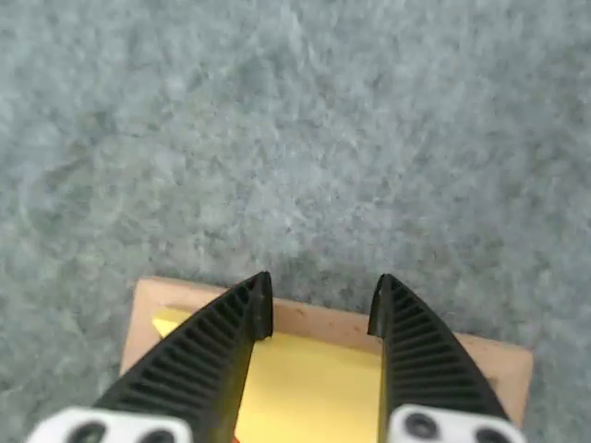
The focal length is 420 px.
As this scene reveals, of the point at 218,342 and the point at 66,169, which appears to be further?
the point at 66,169

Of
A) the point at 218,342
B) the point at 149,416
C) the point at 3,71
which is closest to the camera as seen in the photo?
the point at 149,416

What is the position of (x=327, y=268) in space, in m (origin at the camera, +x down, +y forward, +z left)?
(0.015, 0.135, -0.008)

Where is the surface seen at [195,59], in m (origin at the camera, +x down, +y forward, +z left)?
(-0.052, 0.134, 0.035)

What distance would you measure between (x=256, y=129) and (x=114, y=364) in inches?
3.50

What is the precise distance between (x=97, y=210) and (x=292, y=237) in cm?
6.3

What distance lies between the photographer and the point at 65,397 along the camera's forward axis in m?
0.135

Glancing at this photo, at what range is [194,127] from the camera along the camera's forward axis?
0.440 feet

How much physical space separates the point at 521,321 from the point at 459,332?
0.066 feet

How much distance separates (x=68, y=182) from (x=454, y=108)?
0.416 feet

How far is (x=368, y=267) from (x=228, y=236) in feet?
0.153

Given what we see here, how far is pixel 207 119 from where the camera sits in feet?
0.440

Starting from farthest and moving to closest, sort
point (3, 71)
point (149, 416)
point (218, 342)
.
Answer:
point (3, 71)
point (218, 342)
point (149, 416)

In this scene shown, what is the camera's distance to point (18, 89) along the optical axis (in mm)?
132

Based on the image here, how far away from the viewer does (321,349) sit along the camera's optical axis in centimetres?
13.4

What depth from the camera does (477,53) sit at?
13.7cm

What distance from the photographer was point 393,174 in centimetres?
13.6

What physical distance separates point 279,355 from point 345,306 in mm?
26

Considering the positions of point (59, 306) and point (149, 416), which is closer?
point (149, 416)

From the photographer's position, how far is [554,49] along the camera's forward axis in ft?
0.449

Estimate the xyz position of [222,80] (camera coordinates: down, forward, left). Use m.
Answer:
(-0.045, 0.134, 0.026)

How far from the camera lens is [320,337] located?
135mm
